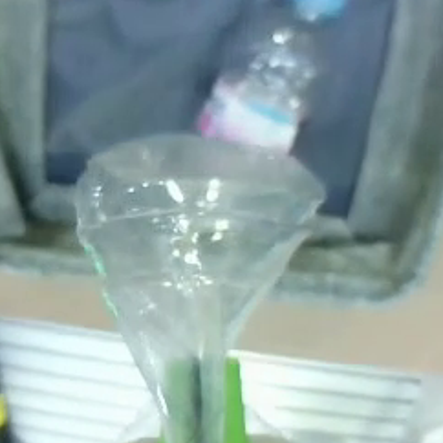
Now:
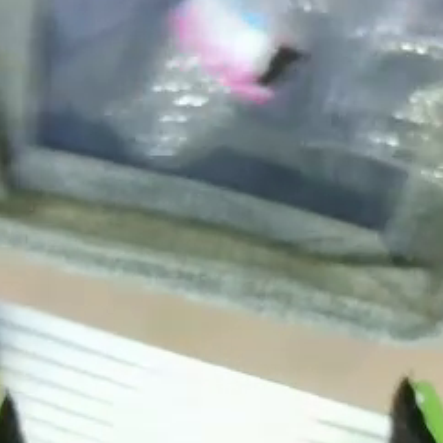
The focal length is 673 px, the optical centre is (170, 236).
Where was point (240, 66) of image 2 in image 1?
[228, 101]
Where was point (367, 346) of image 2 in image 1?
[346, 314]
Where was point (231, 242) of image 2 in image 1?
hidden
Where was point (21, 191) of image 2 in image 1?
[42, 224]
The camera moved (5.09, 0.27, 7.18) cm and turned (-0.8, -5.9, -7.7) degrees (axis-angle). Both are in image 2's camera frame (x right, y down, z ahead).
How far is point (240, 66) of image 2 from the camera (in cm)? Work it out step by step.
Same point in image 1: (228, 101)
Lens distortion: small
Corrected for the turn = (228, 101) rotated by (0.8, 5.9, 7.7) degrees = (317, 103)
Parallax in x = 317 - 240 = 77 px
Pixels from centre = 317 - 170 = 147 px
Depth = (focal length * move right - pixels from centre * move ahead) / parallax = (673 * 5.09 - 147 * 7.18) / 77 = (3425.57 - 1055.46) / 77 = 2370.11 / 77 = 30.8 cm
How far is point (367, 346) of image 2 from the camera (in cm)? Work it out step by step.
Same point in image 1: (346, 314)
Lens distortion: too large to triangulate
Depth by eye: about 41.0 cm
